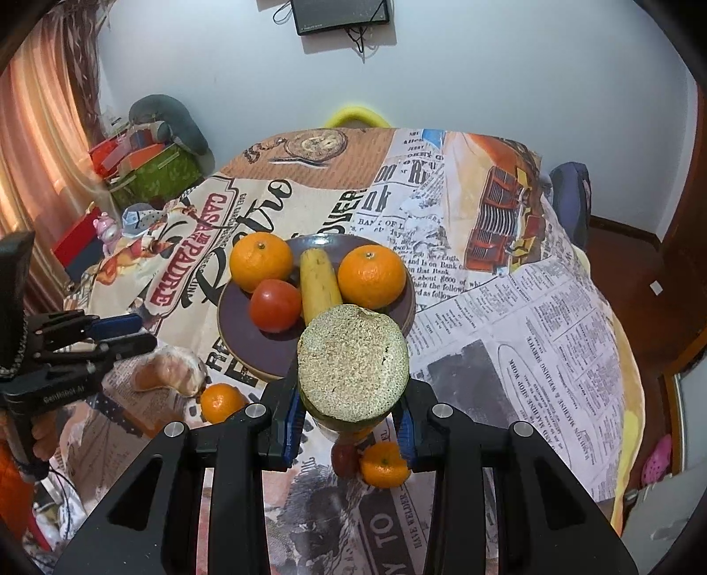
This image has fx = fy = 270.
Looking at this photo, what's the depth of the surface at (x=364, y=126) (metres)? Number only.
1.098
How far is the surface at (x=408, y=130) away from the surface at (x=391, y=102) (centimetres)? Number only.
72.2
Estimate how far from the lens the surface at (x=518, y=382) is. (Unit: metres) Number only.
0.187
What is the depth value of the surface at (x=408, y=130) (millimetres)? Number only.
499
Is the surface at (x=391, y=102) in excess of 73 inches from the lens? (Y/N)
N
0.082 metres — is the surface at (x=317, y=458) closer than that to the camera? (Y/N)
N
